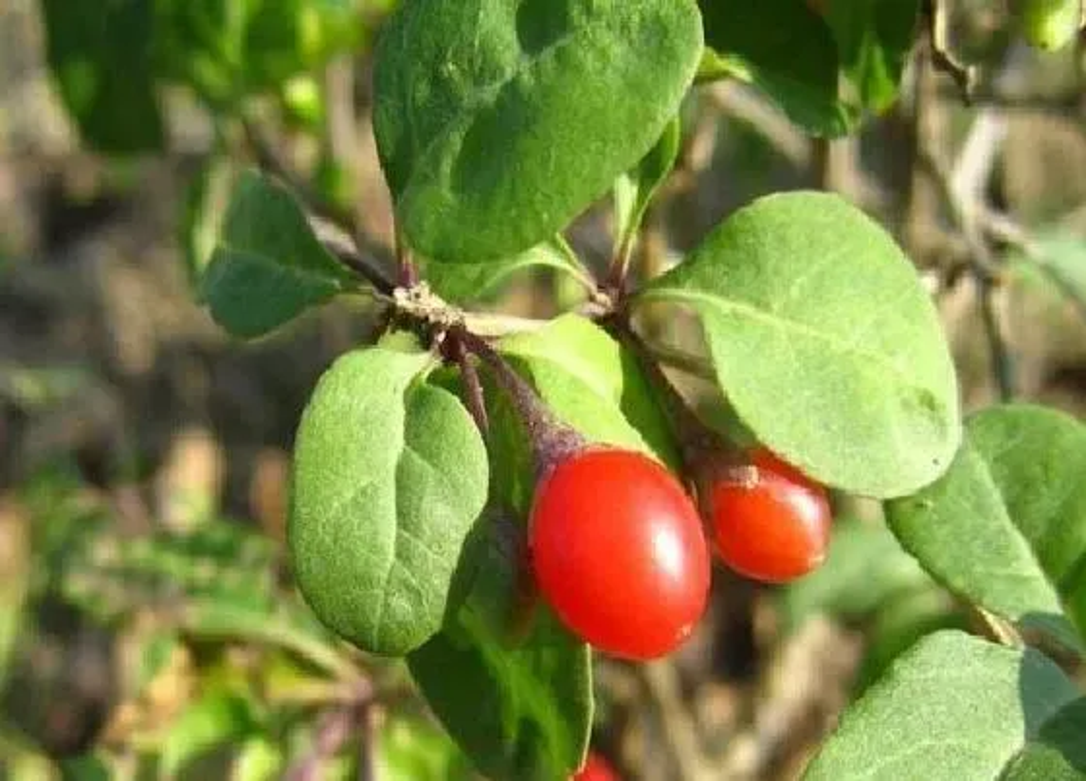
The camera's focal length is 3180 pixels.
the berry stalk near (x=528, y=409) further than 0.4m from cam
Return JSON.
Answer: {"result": false}
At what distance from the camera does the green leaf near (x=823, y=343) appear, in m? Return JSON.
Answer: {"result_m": 0.197}
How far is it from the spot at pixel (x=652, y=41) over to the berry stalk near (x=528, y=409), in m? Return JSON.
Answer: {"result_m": 0.025}
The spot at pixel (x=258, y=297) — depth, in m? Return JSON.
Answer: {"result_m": 0.213}
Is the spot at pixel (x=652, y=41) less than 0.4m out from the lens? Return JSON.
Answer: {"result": true}
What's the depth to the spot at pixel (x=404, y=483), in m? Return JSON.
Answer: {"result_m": 0.191}
